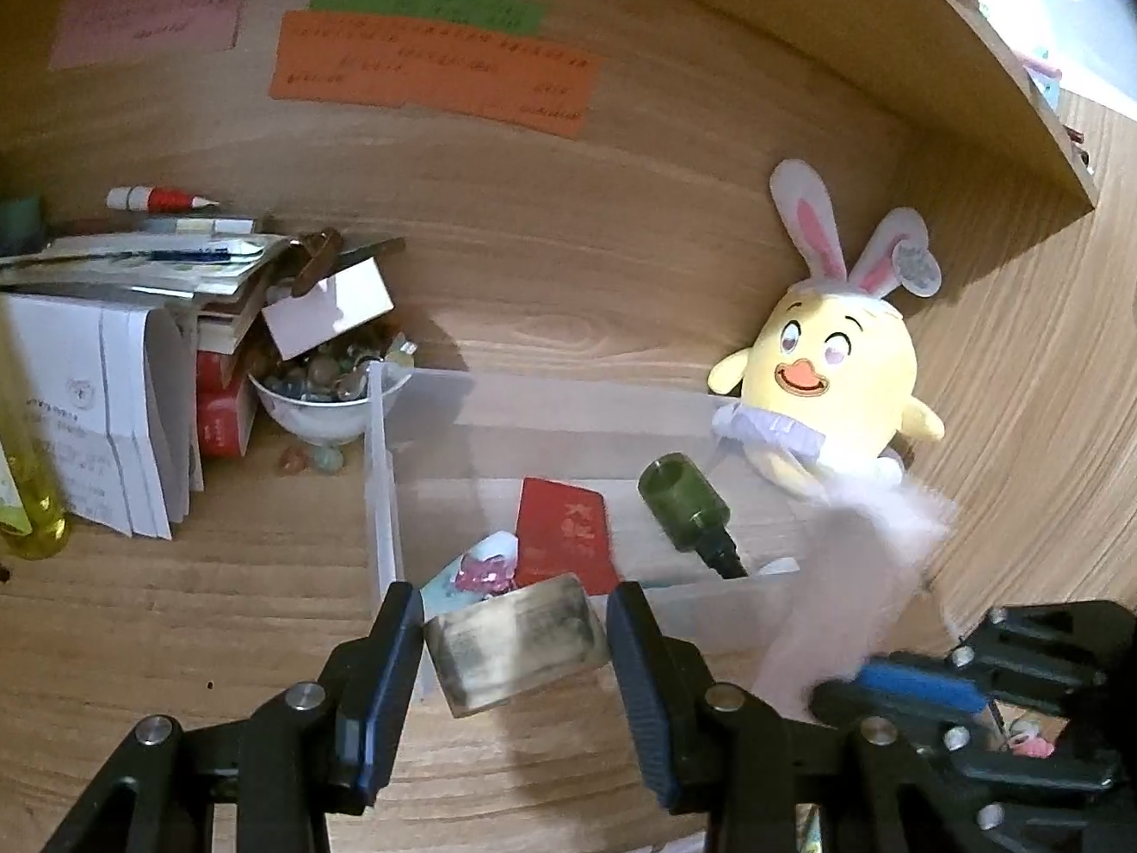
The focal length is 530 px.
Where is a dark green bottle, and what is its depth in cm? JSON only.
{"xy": [687, 507], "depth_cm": 30.3}
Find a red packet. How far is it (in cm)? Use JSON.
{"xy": [562, 522], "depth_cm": 31.1}
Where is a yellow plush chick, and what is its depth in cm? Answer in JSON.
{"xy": [830, 363], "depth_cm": 34.3}
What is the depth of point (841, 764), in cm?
6.3
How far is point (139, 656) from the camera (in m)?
0.188
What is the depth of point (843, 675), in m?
0.130
